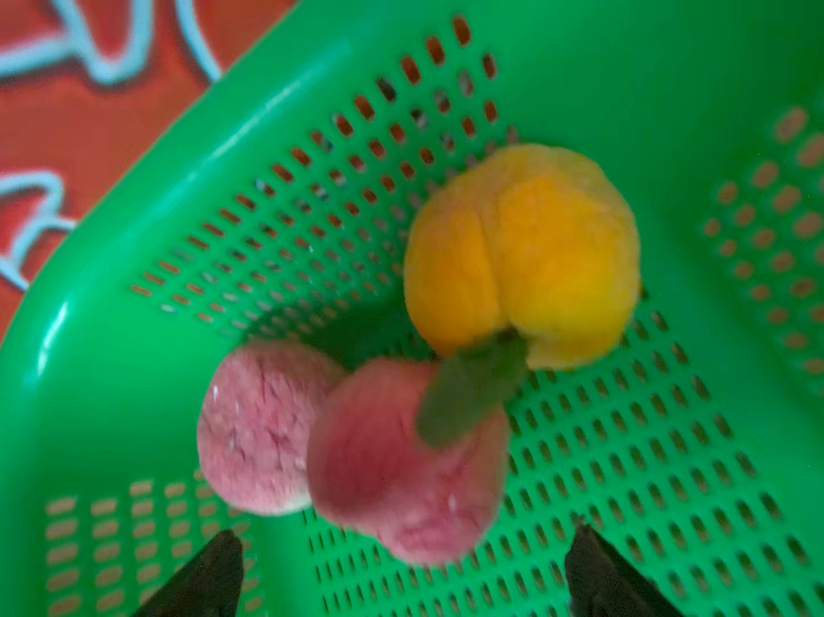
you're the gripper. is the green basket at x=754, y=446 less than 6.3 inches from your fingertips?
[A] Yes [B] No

A

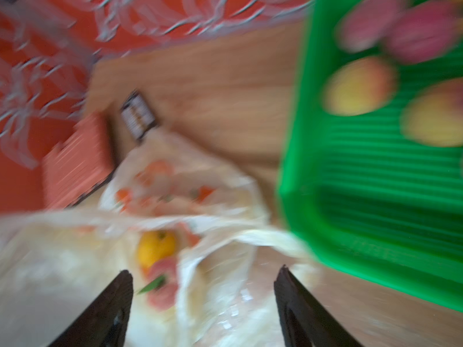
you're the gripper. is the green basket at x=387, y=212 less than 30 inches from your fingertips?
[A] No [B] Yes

B

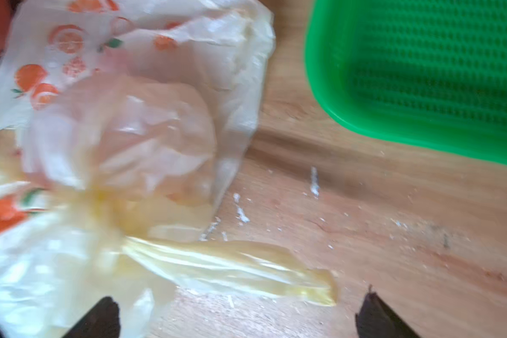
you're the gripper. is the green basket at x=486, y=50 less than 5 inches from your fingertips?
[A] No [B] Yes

A

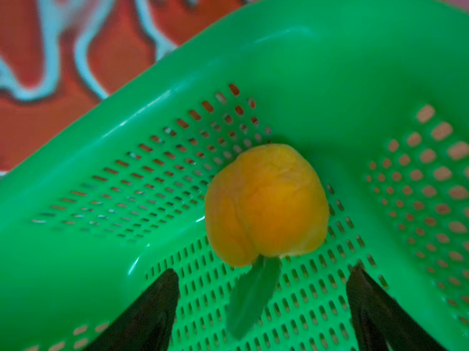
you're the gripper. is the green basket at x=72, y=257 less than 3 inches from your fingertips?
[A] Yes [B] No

B

